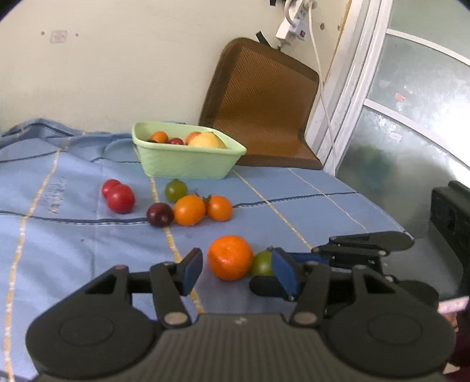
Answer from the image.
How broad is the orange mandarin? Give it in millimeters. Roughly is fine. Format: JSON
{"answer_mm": 38}
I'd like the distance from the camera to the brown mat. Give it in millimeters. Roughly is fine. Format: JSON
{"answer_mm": 504}
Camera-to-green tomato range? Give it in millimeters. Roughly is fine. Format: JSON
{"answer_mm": 173}
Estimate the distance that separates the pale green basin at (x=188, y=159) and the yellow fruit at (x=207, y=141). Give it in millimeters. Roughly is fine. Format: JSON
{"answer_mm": 50}
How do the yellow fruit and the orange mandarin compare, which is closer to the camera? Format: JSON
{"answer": "orange mandarin"}
